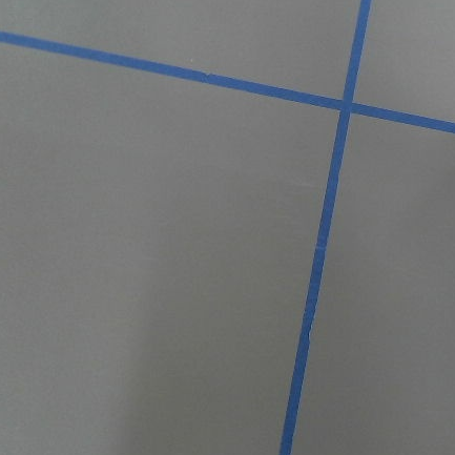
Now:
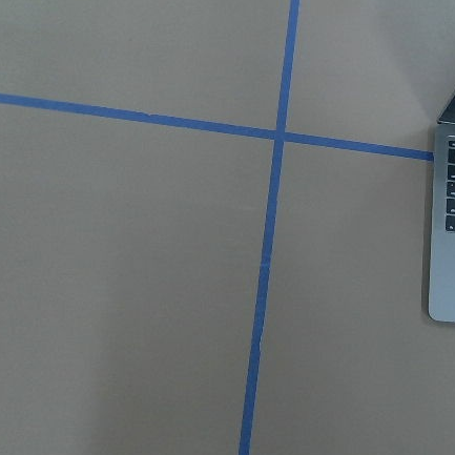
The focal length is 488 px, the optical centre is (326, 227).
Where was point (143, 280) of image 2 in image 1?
[190, 254]
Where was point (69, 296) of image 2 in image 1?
[113, 265]
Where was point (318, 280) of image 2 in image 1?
[378, 269]
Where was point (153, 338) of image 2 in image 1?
[198, 317]
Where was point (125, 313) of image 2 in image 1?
[170, 288]
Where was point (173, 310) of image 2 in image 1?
[221, 289]
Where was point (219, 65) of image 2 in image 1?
[285, 24]
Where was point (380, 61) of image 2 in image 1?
out of view
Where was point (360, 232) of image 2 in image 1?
[428, 220]
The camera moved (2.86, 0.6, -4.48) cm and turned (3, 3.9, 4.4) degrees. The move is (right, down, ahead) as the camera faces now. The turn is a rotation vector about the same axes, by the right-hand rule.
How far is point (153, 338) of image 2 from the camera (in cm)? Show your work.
Same point in image 1: (198, 317)
Lens distortion: small
Corrected for the turn = (198, 317) rotated by (-3, -3.9, -4.4) degrees = (169, 357)
Shift in y = 357 - 338 = 19 px
Pixels from centre = 357 - 227 = 130 px
Depth = (focal length * move down - pixels from centre * move ahead) / shift = (488 * 0.6 - 130 * (-4.48)) / 19 = (292.8 - (-582.4)) / 19 = 875.2 / 19 = 46.1 cm
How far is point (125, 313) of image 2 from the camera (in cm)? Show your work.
Same point in image 1: (170, 288)
Lens distortion: small
Corrected for the turn = (170, 288) rotated by (-3, -3.9, -4.4) degrees = (137, 329)
Shift in y = 329 - 313 = 16 px
Pixels from centre = 329 - 227 = 102 px
Depth = (focal length * move down - pixels from centre * move ahead) / shift = (488 * 0.6 - 102 * (-4.48)) / 16 = (292.8 - (-456.96)) / 16 = 749.76 / 16 = 46.9 cm
